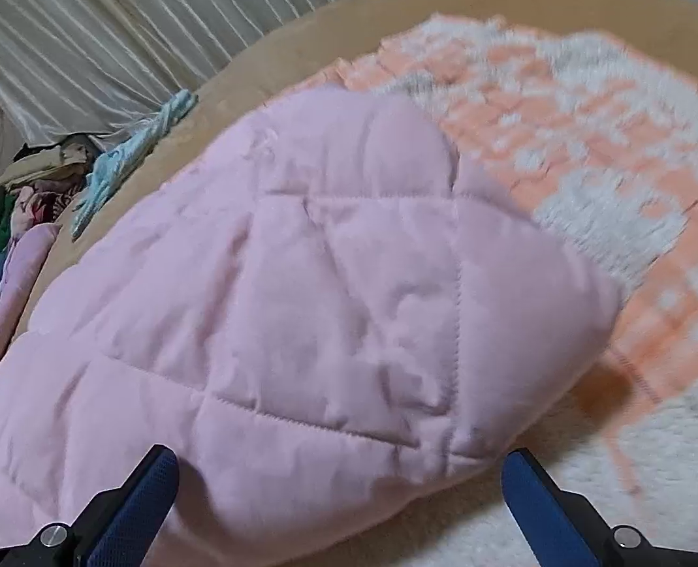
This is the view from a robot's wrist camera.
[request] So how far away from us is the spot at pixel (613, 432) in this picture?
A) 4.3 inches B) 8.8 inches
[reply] A
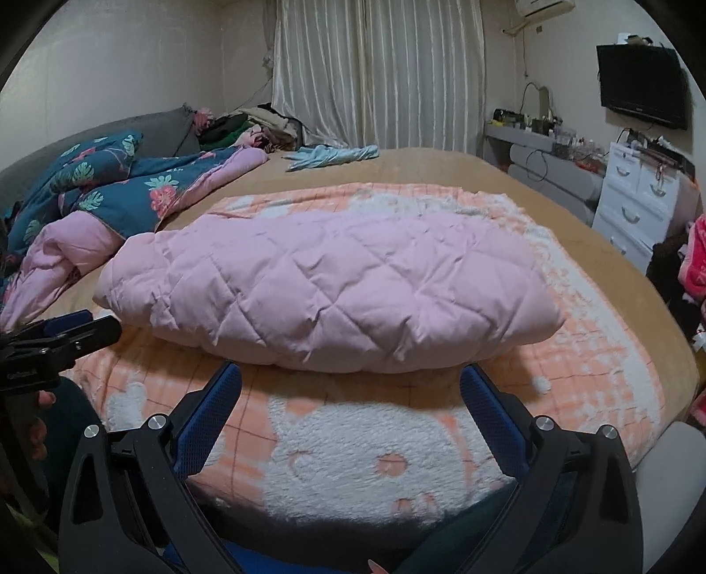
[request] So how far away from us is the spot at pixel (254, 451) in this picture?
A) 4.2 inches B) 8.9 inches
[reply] B
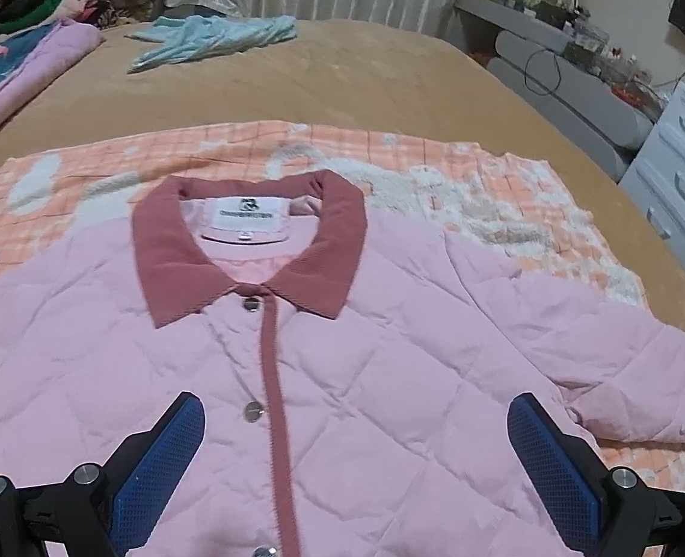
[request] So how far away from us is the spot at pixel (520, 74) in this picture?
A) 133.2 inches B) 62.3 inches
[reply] B
